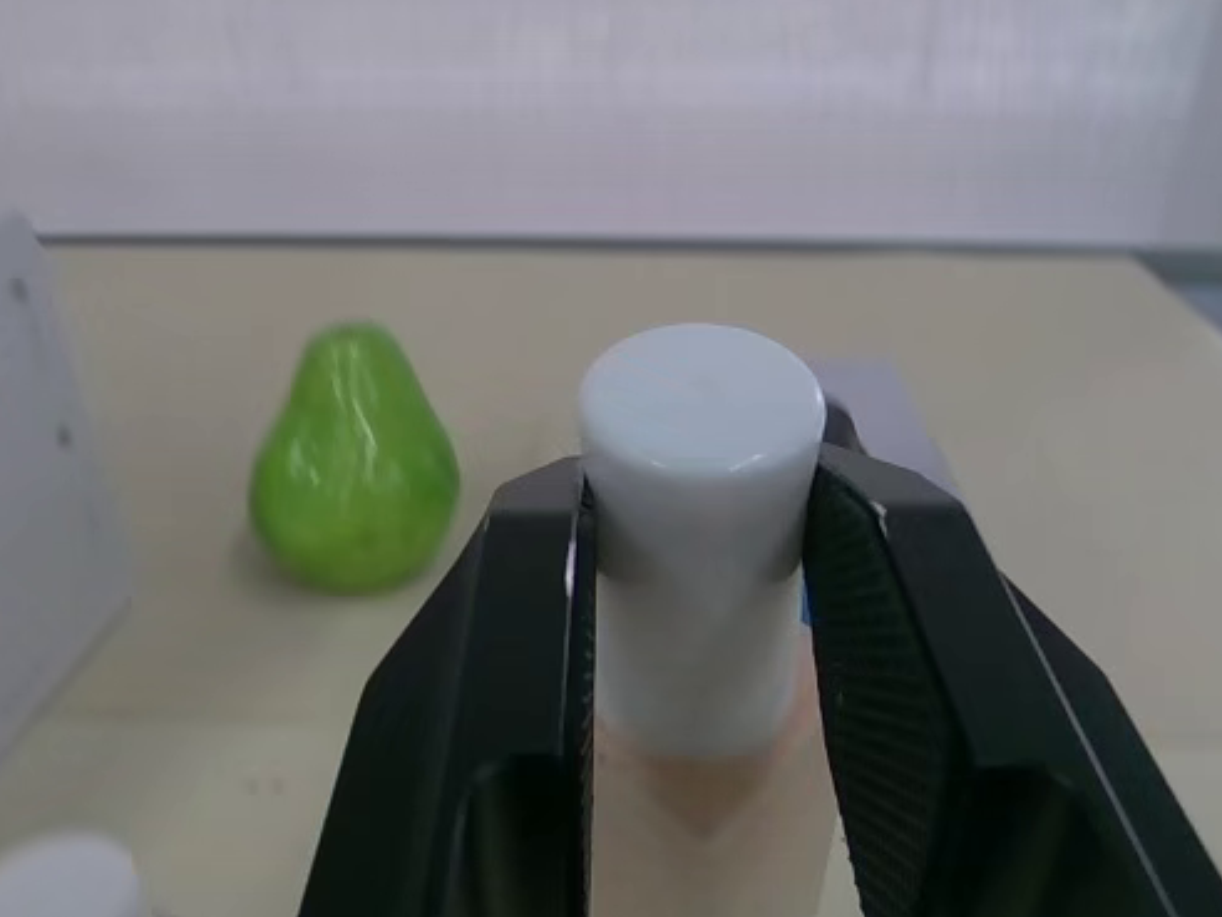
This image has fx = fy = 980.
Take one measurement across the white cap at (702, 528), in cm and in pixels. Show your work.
True size ≈ 4.7 cm
Opposite edges: (702, 324), (702, 759)
Size in the image = 759 − 324 = 435 px
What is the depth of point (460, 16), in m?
0.643
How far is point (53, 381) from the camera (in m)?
0.285
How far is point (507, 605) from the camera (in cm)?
6.9
